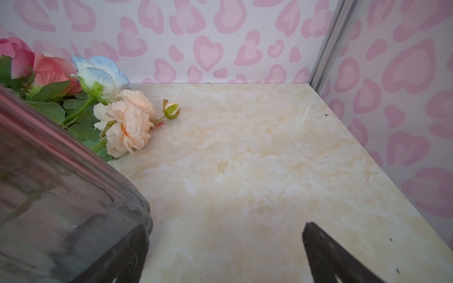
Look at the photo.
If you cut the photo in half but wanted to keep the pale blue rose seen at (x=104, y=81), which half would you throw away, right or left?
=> Right.
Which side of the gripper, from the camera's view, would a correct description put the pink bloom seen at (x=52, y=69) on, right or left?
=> Left.
